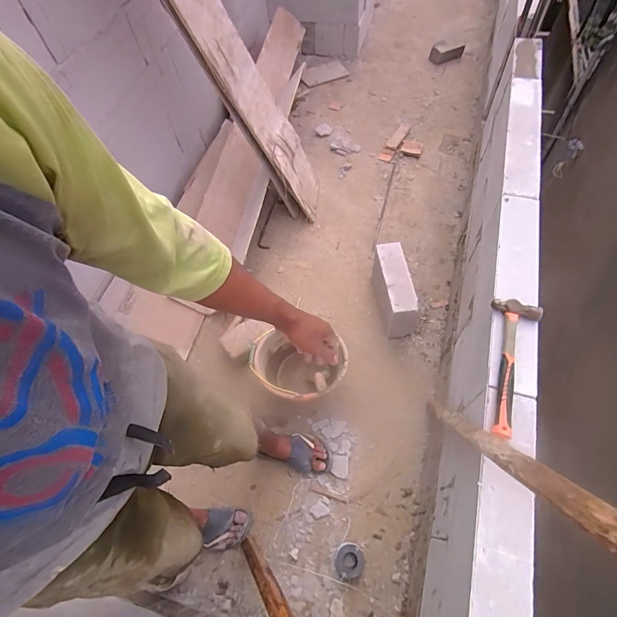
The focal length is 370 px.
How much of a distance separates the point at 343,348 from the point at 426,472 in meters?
0.518

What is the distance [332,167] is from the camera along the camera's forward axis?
211.8cm

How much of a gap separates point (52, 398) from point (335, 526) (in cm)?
114.9

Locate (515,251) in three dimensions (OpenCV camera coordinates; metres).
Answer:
(0.551, -0.151, 0.996)

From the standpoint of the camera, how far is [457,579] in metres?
0.832

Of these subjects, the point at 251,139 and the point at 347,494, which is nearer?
the point at 347,494

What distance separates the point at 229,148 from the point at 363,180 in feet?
2.415

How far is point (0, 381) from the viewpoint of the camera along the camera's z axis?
243 millimetres

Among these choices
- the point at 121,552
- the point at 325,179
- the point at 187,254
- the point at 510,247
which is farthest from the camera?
the point at 325,179

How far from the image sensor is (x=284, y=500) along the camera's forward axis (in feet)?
4.151

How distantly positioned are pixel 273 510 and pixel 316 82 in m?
2.555

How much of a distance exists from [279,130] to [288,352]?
98.5 centimetres

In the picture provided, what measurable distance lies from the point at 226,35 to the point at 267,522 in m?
1.719

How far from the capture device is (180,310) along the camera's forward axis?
5.262 ft

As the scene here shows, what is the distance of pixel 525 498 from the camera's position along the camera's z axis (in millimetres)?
702

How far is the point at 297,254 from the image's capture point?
179.8cm

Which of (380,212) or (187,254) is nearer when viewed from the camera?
(187,254)

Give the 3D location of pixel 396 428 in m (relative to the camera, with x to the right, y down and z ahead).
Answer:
(0.326, 0.442, 1.380)

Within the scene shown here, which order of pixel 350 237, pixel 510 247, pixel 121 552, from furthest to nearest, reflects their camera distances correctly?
pixel 350 237 > pixel 510 247 > pixel 121 552

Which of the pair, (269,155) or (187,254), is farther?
(269,155)

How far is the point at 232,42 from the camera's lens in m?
1.412

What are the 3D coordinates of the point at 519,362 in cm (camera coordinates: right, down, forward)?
(48.0, 12.4, 85.1)

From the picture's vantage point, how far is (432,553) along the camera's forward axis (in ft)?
3.058
